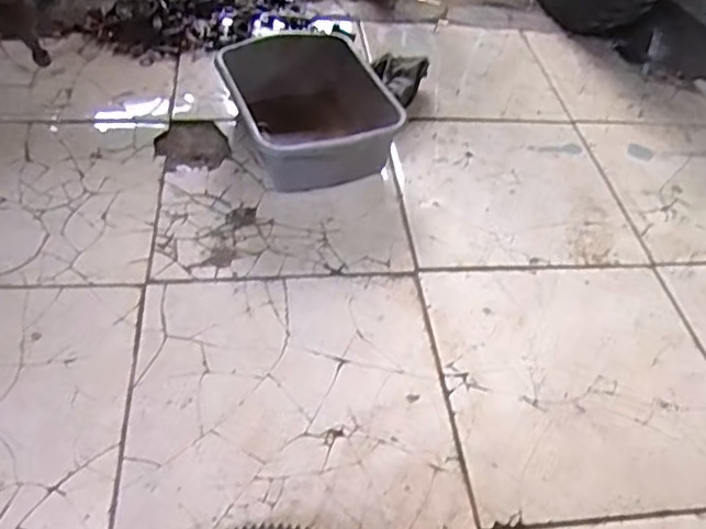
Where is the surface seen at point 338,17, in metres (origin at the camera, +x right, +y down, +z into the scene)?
(-0.034, -0.590, 1.540)

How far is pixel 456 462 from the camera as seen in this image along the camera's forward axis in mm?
785

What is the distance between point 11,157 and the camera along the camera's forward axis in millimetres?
1086

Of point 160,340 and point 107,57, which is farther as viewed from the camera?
point 107,57

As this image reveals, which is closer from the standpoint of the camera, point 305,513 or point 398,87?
point 305,513

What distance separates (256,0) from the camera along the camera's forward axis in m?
1.517

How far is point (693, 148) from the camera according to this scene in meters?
1.290

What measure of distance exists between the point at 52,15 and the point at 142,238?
2.671 feet

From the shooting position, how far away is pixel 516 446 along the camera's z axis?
80.6 cm

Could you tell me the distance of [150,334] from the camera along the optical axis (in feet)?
2.915

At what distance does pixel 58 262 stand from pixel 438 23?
105.6cm

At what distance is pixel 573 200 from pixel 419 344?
17.52 inches

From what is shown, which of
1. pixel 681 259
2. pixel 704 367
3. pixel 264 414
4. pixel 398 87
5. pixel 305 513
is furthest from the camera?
pixel 398 87

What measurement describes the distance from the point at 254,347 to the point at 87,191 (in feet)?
1.393

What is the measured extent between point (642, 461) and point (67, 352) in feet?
2.475

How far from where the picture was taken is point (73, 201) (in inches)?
41.61

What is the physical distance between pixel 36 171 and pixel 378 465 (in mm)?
740

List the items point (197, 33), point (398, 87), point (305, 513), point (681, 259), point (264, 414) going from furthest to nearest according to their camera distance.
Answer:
point (197, 33), point (398, 87), point (681, 259), point (264, 414), point (305, 513)

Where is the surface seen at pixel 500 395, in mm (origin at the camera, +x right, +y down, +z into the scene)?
(196, 175, 854)

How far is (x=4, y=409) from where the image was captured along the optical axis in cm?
79.7

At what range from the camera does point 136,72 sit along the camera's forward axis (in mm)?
1295

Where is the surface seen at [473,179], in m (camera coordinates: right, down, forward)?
(0.219, -0.154, 1.165)
